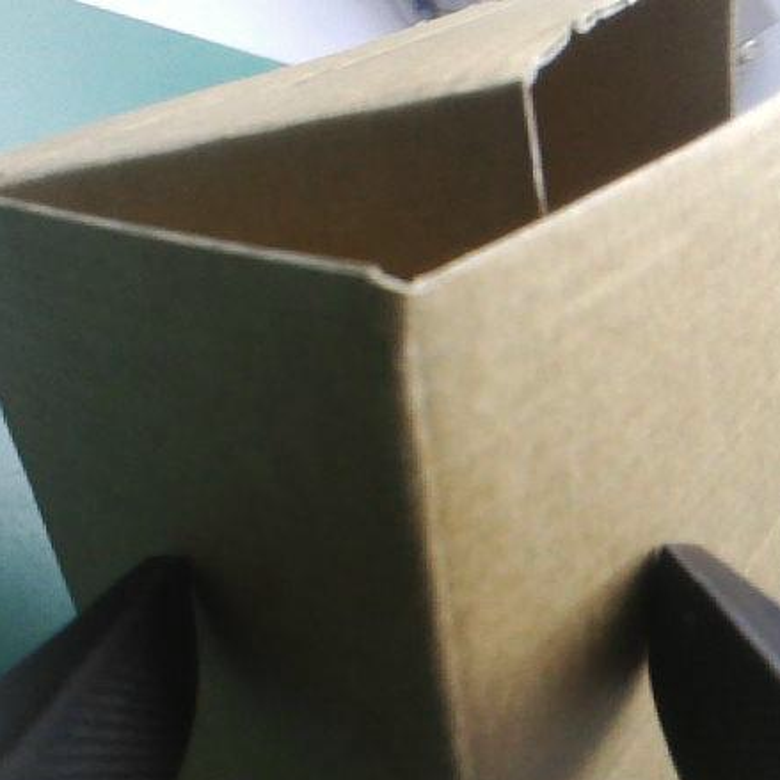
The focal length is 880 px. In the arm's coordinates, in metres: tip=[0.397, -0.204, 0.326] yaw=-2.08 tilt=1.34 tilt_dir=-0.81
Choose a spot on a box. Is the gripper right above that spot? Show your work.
Box: at (565, 446)
Going straight down, the gripper lands at: (426, 612)
Gap right in the image ≈ -0.020 m, after correcting for the viewing angle (in raw pixels, the point is right of the landing spot)
Gap up in the image ≈ -0.004 m
Image right, in the arm's axes = (cos(yaw), sin(yaw)) = (cos(-2.08), sin(-2.08)) = (-0.487, -0.873)
Image up, in the arm's axes = (-sin(yaw), cos(yaw)) = (0.873, -0.487)
Move = gap right × image right + gap up × image up = -0.020 × (-0.487, -0.873) + (-0.004) × (0.873, -0.487) = (0.006, 0.019) m
New position = tip + move = (0.397, -0.204) + (0.006, 0.019) = (0.403, -0.185) m
Distance to move = √(0.006² + 0.019²) = 0.01992 m
Lined up (within 0.02 m)? 0.01992 < 0.02, so yes
